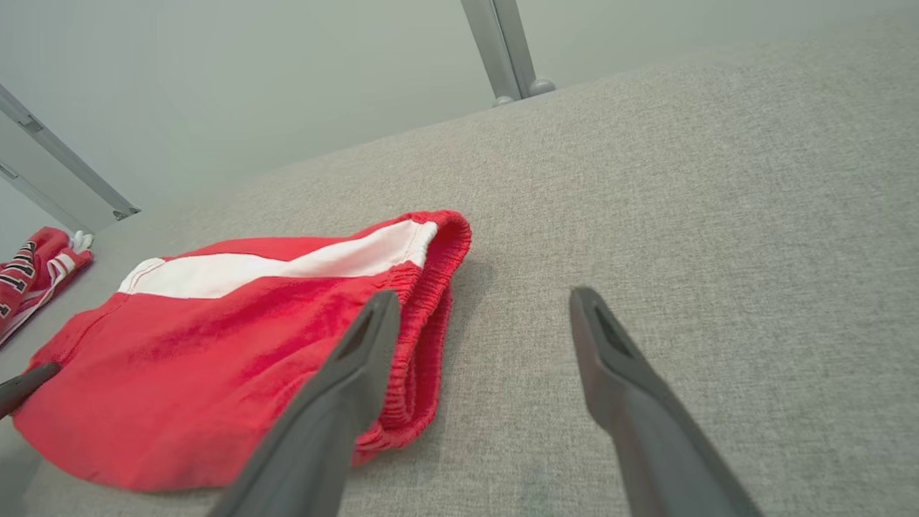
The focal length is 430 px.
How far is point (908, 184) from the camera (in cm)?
17.3
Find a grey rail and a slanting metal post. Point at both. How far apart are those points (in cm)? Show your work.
Grey rail: pixel (34, 126), depth ≈ 85.5 cm
Slanting metal post: pixel (493, 24), depth ≈ 57.9 cm
Gap across the image ≈ 94.0 cm
Depth gap = 85.5 − 57.9 = 27.6 cm
Distance = √(gap across the image² + depth gap²) = √(94.0² + 27.6²) = 98.0 cm
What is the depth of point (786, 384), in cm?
14.1
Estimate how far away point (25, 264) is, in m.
0.44
